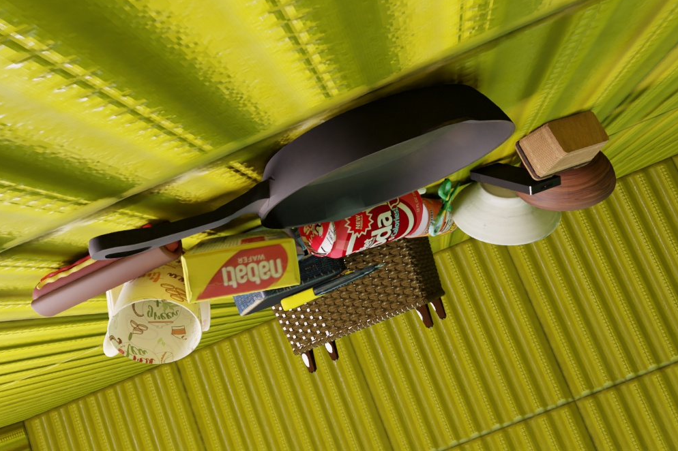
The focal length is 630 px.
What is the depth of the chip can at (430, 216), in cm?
103.9
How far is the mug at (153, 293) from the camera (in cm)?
72.9
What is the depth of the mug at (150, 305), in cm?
60.2
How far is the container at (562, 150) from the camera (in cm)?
85.1
